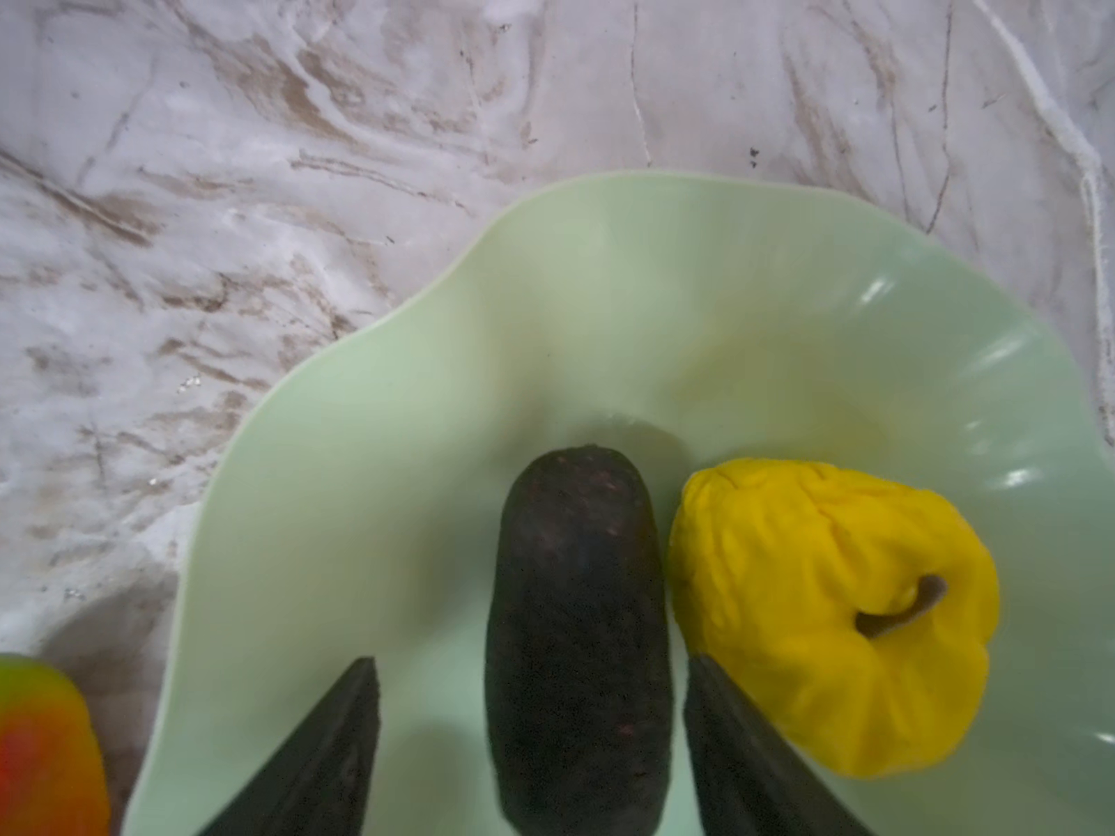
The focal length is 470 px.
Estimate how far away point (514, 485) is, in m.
0.118
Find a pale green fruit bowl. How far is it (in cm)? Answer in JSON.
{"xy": [686, 320], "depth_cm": 11.1}
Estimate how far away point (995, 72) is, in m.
0.193
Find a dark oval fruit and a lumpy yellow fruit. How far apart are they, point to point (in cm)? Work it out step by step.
Dark oval fruit: pixel (578, 689), depth ≈ 9.7 cm
Lumpy yellow fruit: pixel (802, 544), depth ≈ 9.6 cm
Offset in the image plane ≈ 5.4 cm
Depth offset = 9.7 − 9.6 = 0.1 cm
Straight-line distance = √(offset in the image plane² + depth offset²) = √(5.4² + 0.1²) = 5.4 cm
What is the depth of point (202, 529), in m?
0.081
